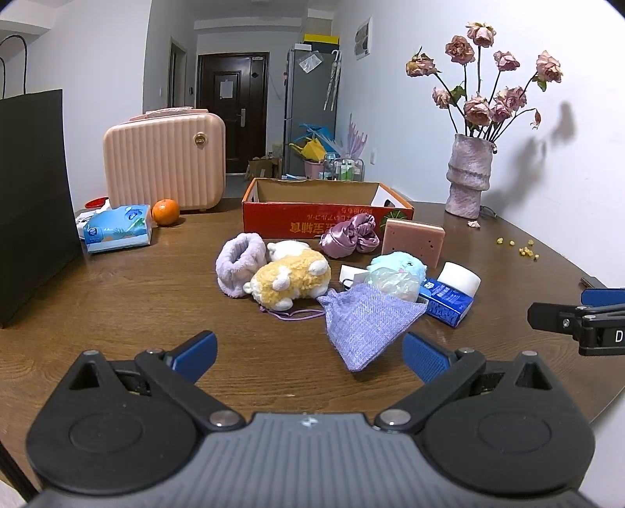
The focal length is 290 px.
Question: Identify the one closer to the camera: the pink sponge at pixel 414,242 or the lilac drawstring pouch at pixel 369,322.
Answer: the lilac drawstring pouch

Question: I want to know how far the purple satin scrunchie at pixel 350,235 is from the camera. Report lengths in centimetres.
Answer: ~48.1 centimetres

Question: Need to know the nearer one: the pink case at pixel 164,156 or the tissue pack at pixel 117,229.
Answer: the tissue pack

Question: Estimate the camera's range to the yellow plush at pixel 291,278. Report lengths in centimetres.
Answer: ~34.7 centimetres

